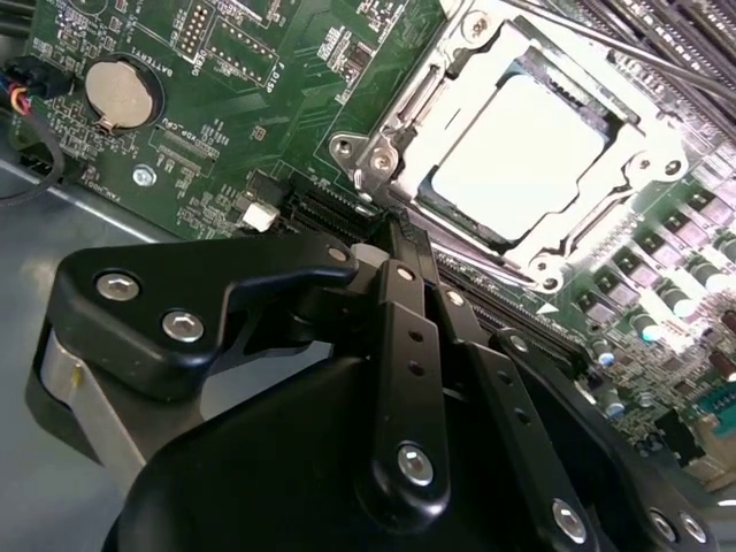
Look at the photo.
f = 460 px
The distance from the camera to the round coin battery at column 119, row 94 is 13.8 centimetres.
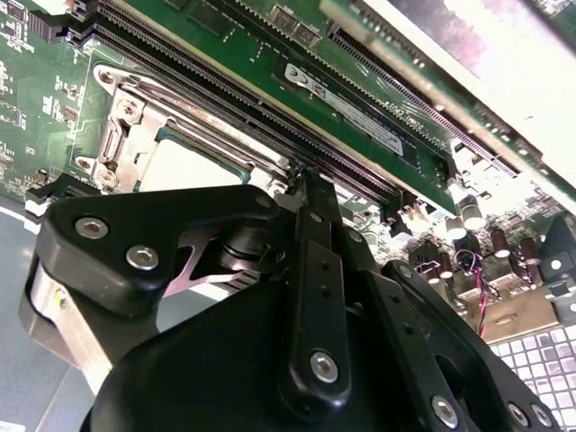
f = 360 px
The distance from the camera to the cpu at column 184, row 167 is 15.7 centimetres.
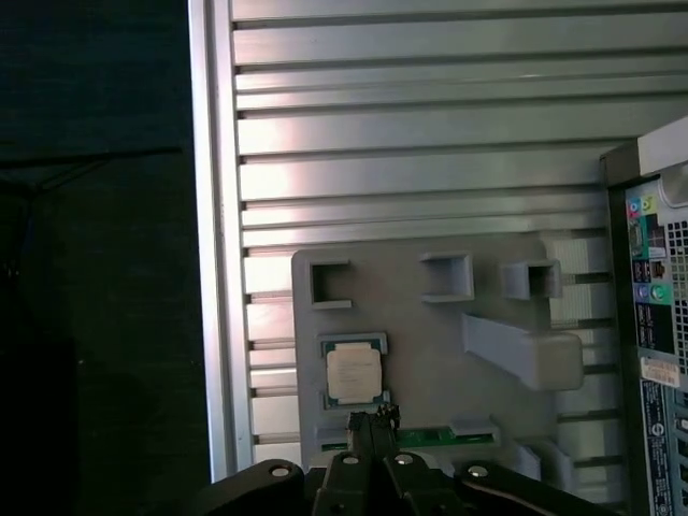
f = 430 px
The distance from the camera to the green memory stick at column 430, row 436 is 34.2 centimetres.
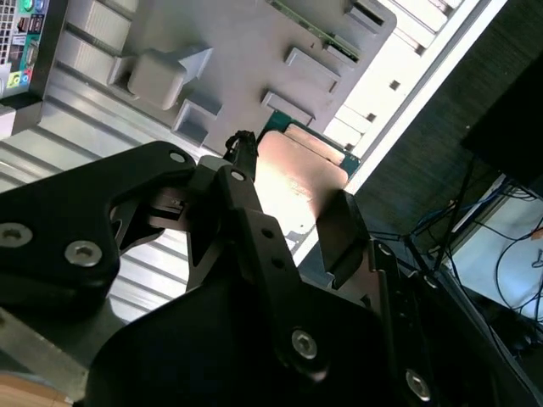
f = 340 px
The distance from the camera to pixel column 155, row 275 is 46.5 centimetres.
